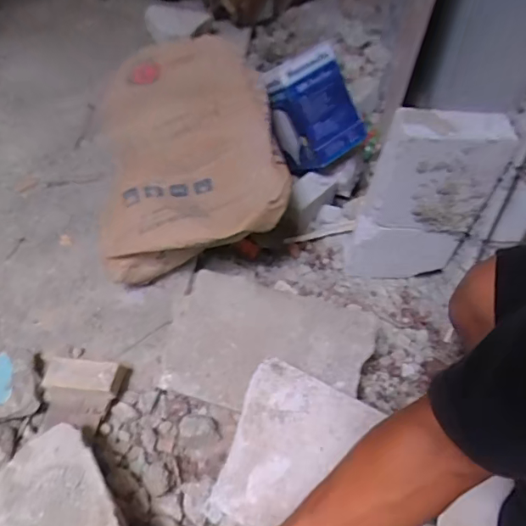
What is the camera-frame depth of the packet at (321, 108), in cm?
107.1
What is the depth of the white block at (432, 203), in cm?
86.6
